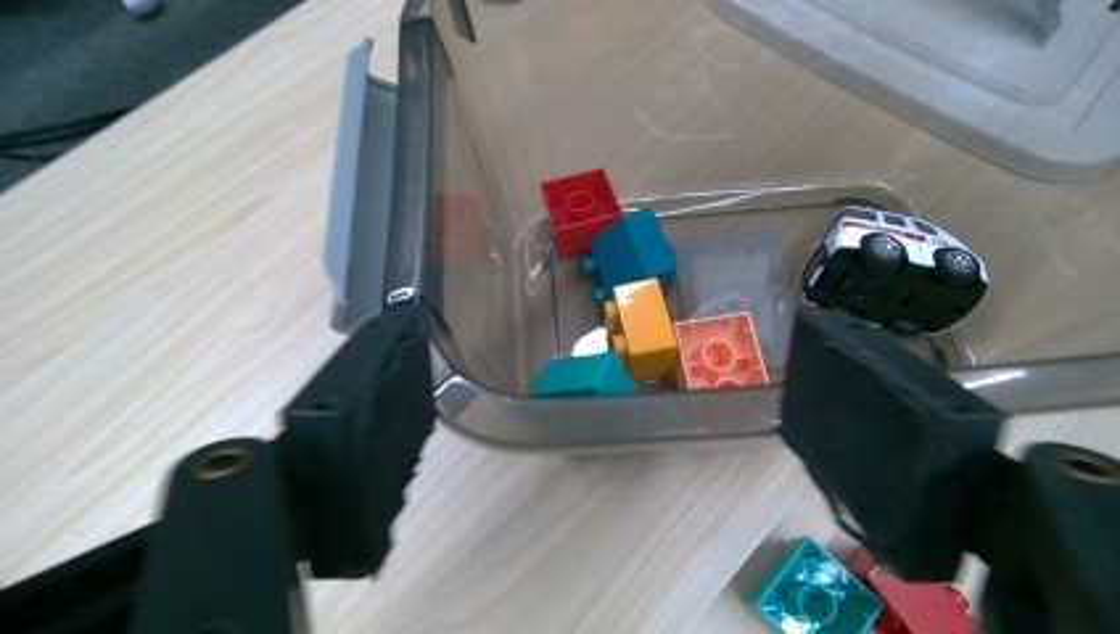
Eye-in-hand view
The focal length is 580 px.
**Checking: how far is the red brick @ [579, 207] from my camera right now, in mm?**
About 267 millimeters.

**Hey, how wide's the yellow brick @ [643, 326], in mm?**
25 millimeters or so.

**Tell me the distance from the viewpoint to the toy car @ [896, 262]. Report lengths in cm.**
Close to 22.2 centimeters.

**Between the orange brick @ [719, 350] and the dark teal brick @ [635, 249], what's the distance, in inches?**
About 2.1 inches.

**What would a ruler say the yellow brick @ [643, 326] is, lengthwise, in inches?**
Around 1.6 inches, longest side.

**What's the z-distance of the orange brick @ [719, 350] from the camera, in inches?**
Somewhere near 9.2 inches.

